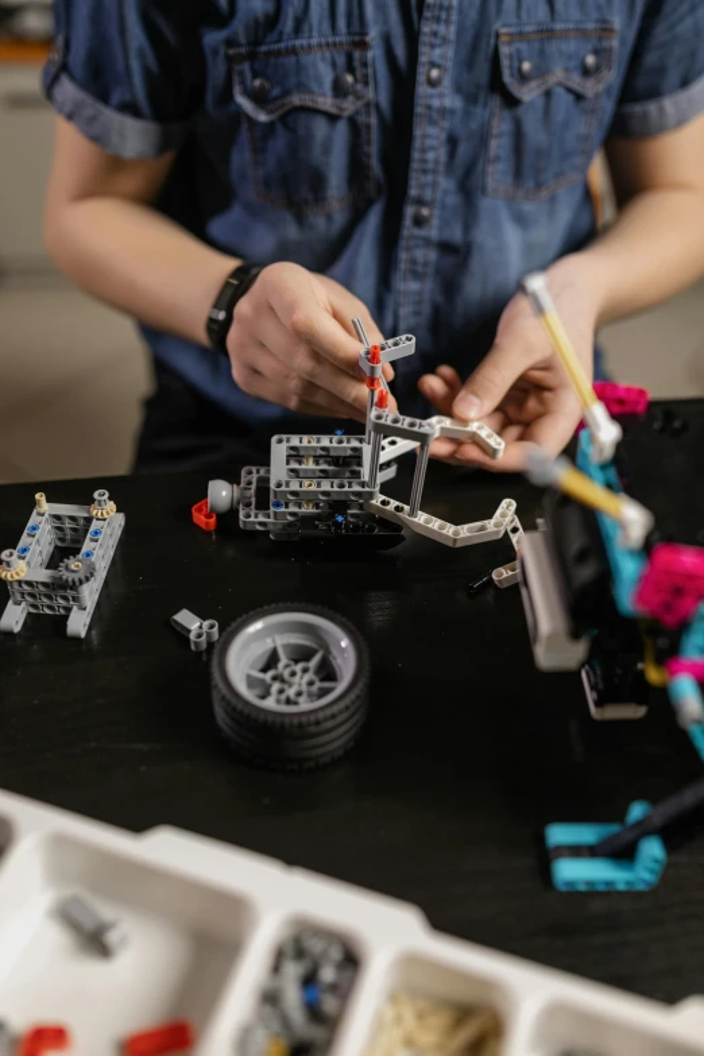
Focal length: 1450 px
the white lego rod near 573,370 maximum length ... 8.2 cm
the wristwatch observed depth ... 84.1 cm
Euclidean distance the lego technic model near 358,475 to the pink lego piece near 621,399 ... 15.7 cm
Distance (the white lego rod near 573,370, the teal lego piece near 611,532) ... 6.9 cm
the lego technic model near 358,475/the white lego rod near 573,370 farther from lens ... the lego technic model
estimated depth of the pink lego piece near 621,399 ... 65.6 cm
